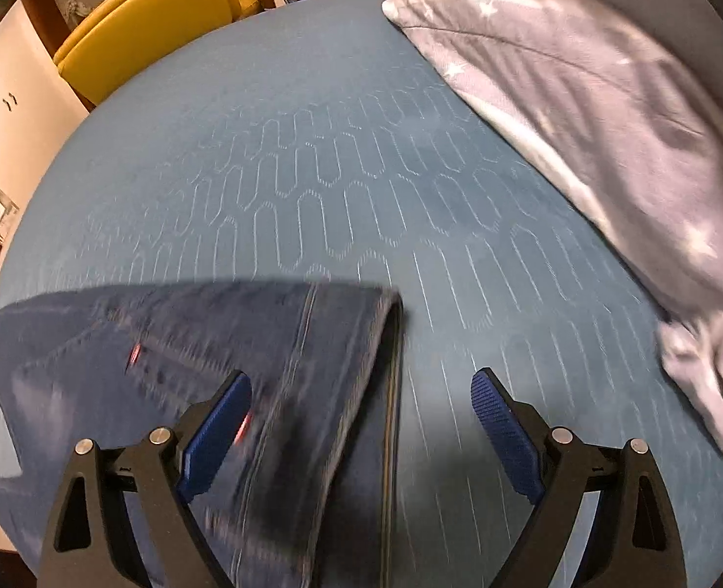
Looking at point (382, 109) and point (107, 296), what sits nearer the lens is point (107, 296).
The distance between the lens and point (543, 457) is 62 millimeters.
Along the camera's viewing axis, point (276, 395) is 129 millimeters out.
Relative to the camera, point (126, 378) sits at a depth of 148 millimeters.
